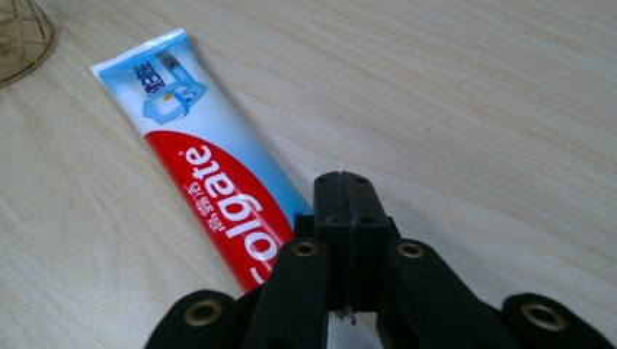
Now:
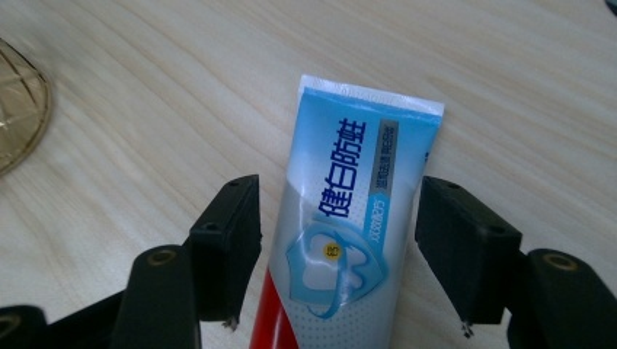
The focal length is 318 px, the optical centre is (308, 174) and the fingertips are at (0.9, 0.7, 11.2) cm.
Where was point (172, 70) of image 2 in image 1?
[143, 22]
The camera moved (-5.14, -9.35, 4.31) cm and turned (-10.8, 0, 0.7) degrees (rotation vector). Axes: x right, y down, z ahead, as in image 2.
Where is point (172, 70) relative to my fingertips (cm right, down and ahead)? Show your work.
Same point in image 1: (143, 22)
Lens distortion: small
Without the rotation = (143, 22) rotated by (10.8, 0, -0.7) degrees = (121, -58)
Disparity in y = -58 − 70 = -128 px
Pixels from centre = -58 − 174 = -232 px
Depth = (focal length × move down − pixels from centre × move ahead) / disparity = (318 × (-9.35) − (-232) × 4.31) / (-128) = (-2973.3 − (-999.92)) / (-128) = -1973.38 / (-128) = 15.4 cm
Right of the camera = (x − centre x) × depth / focal length = (172 − 308) × 15.4 / 318 = -6.6 cm
Down from the camera = (y − centre y) × depth / focal length = (70 − 174) × 15.4 / 318 = -5.0 cm
Offset = (right, down, depth) − fingertips = (-6.6, -5.0, 15.4) − (0.9, 0.7, 11.2) = (-7.5, -5.7, 4.2) cm
If I closed now, would that point be between the fingertips? no
